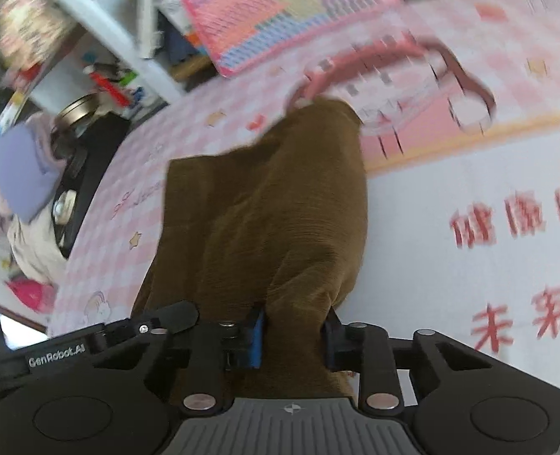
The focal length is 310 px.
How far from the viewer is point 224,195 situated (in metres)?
0.211

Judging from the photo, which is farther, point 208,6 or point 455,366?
point 208,6

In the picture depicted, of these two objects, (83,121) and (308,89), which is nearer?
(308,89)

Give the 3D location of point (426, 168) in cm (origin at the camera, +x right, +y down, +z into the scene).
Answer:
(10.5, -4.3, 20.4)

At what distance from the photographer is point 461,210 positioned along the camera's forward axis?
6.88 inches

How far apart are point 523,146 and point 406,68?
153 millimetres

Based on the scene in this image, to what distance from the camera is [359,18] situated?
378 mm

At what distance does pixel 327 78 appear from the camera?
32.9cm

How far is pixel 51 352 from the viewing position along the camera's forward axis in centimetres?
10.8

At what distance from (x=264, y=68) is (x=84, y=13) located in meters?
0.379

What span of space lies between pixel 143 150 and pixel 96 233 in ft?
0.575

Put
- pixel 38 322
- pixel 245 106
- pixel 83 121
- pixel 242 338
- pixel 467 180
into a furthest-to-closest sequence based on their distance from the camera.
pixel 38 322
pixel 83 121
pixel 245 106
pixel 467 180
pixel 242 338

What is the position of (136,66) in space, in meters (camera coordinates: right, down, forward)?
(-0.284, -0.319, 0.509)

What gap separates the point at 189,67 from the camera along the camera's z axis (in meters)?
0.540

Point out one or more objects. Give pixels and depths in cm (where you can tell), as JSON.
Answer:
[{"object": "lilac cloth", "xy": [21, 172]}, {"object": "mat", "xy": [488, 193], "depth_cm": 16.8}]

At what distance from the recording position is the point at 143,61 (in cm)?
50.0

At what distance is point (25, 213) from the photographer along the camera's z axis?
0.545 metres

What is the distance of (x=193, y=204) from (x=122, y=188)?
358mm
